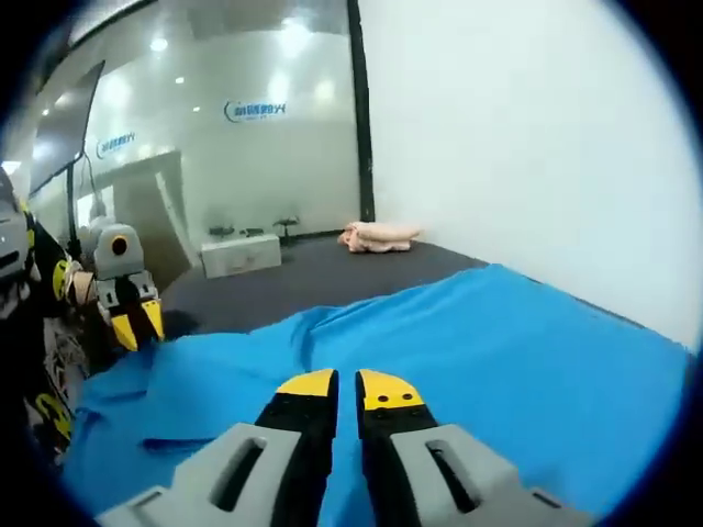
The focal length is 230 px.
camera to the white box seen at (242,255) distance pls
47.3 centimetres
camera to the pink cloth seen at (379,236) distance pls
57.6 centimetres
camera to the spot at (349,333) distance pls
24.1 centimetres
